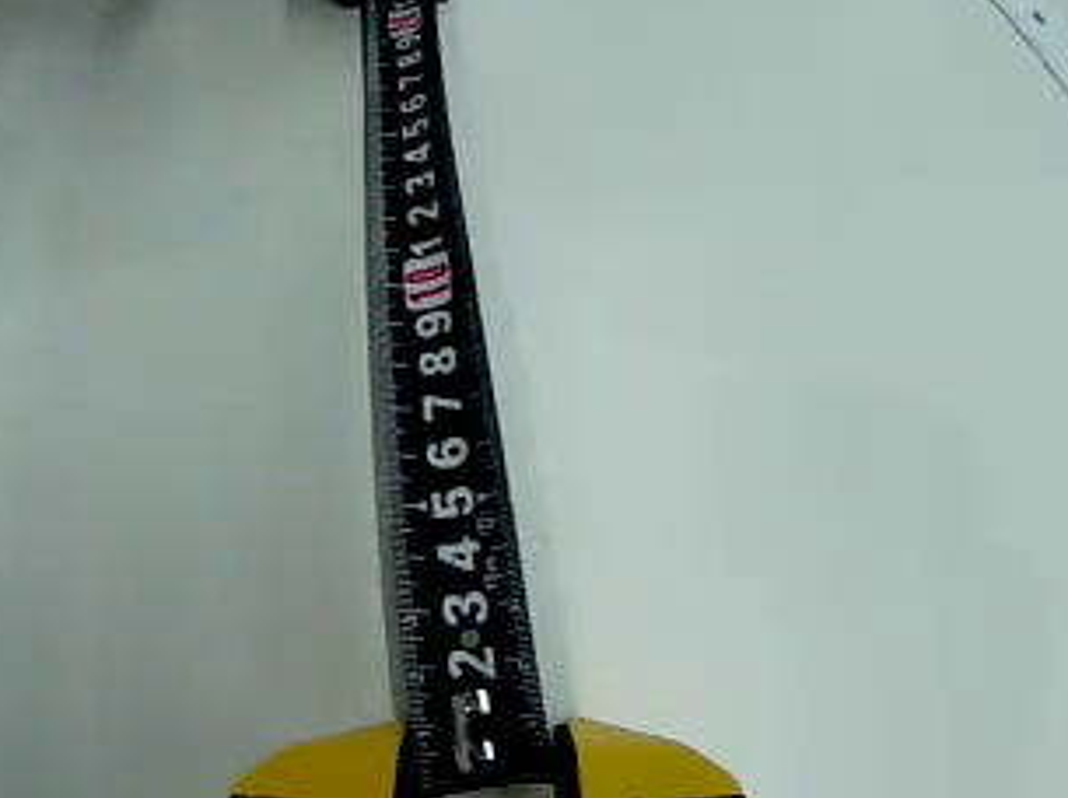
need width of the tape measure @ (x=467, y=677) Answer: It measures about 2.4 cm.
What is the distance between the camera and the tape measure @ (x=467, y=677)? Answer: I'd estimate 12.0 cm.
